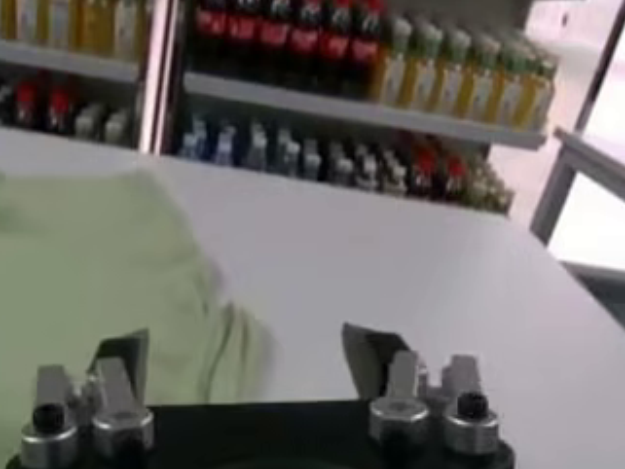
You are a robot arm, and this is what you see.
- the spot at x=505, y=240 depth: 72 cm
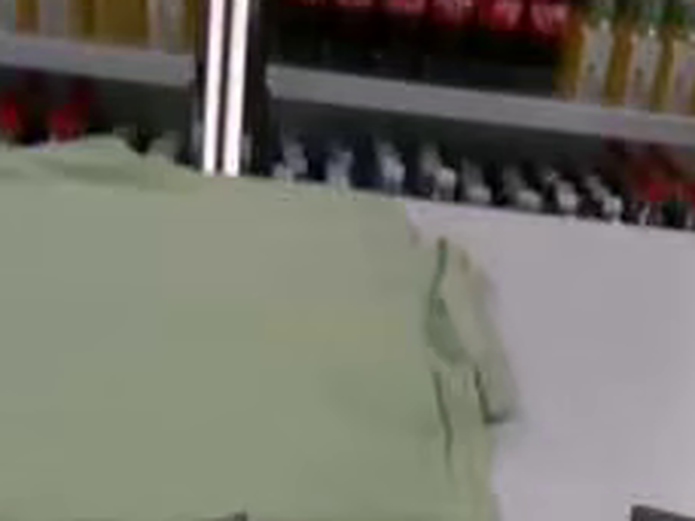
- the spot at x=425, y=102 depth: 150 cm
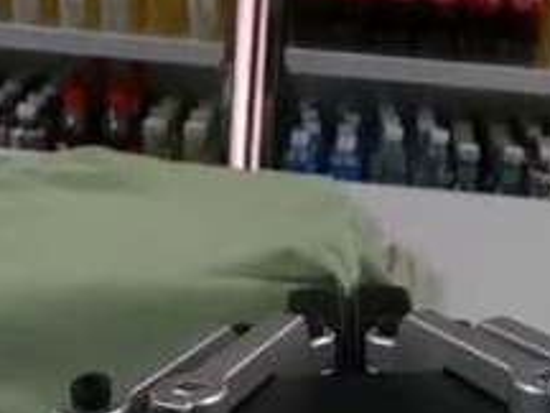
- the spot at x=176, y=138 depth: 153 cm
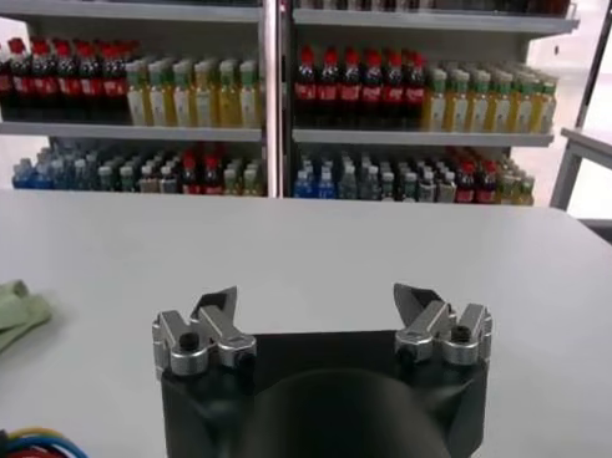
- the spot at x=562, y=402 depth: 28 cm
